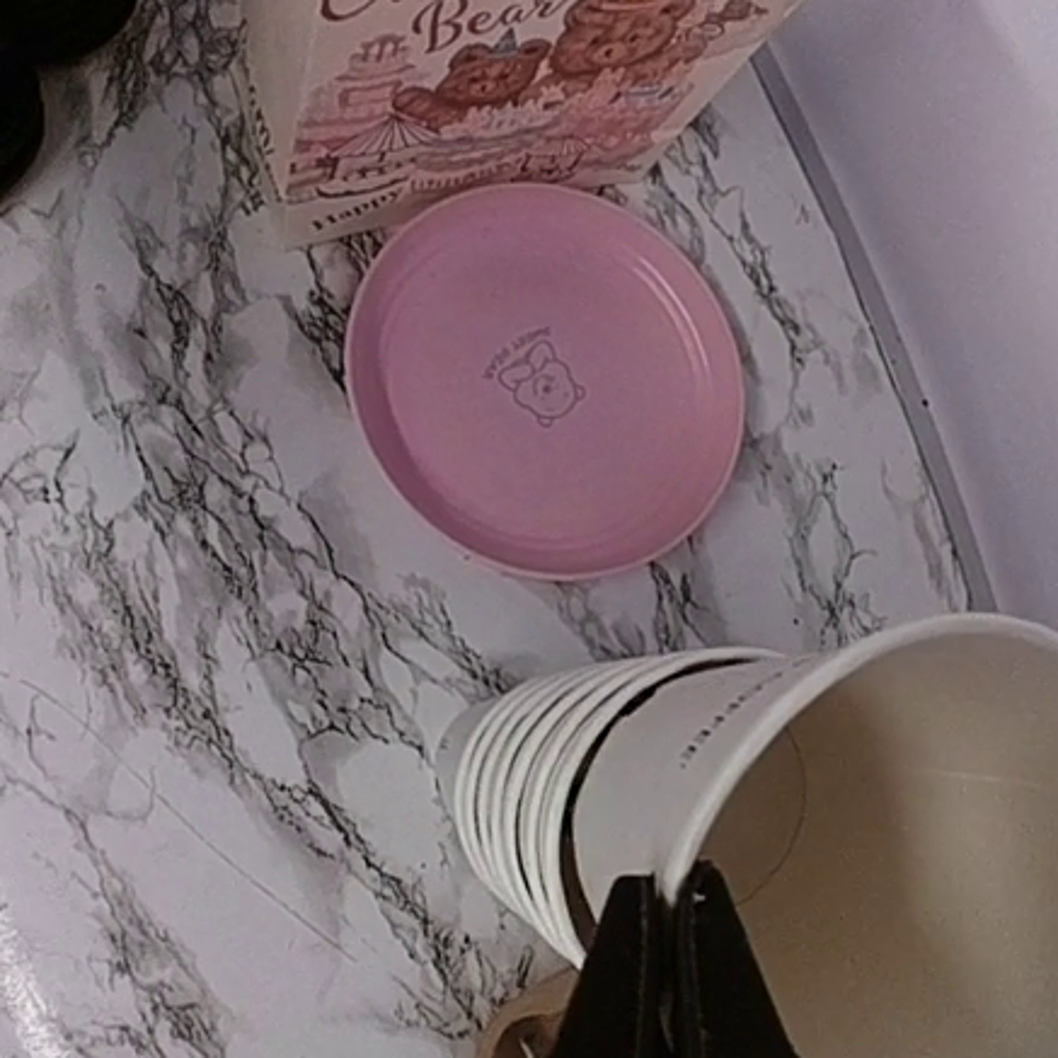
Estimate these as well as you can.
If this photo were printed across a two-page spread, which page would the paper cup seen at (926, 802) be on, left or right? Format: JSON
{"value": "right"}
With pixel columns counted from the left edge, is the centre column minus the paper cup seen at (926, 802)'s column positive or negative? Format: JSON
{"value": "negative"}
